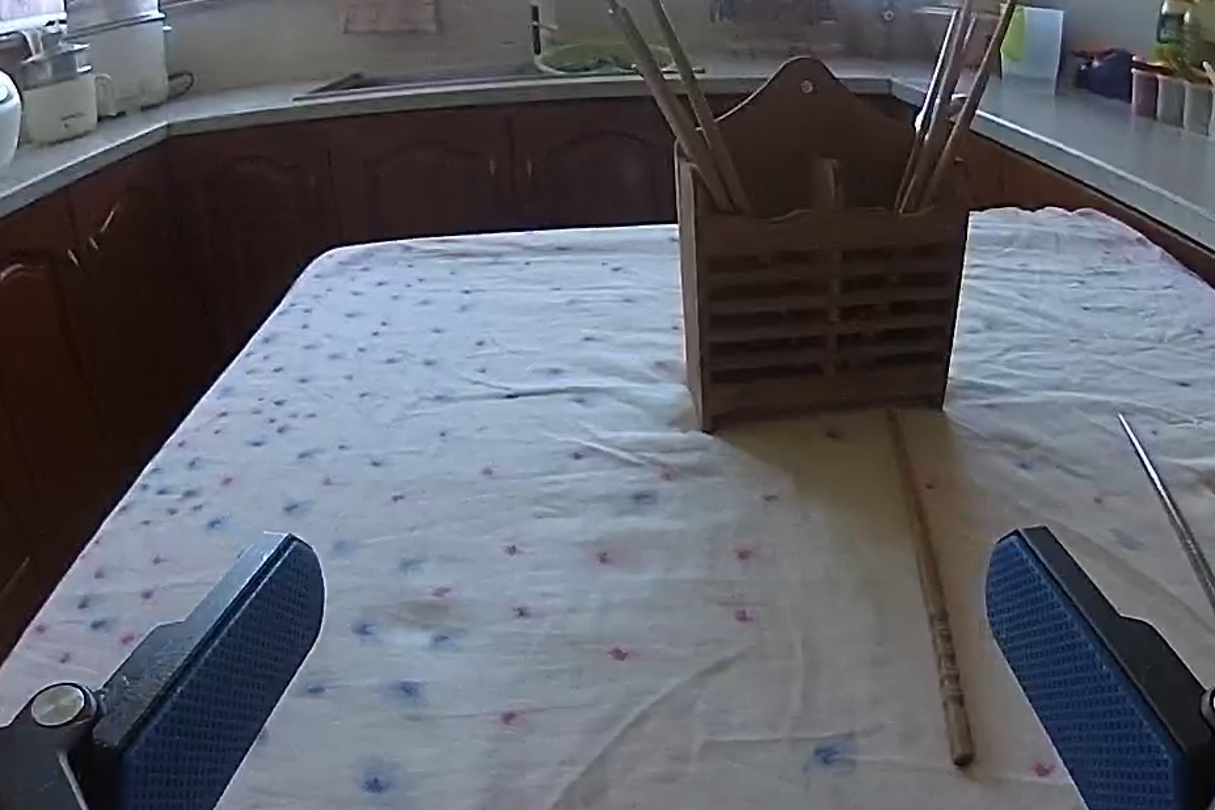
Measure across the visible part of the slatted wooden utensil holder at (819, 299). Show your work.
True size ~ 19.0 cm
Opposite edges: (814, 60), (835, 406)
Apparent size = sqrt((835 - 814)**2 + (406 - 60)**2) = 347 px
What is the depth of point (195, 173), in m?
1.422
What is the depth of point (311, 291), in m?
0.625
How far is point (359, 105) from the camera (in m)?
1.405
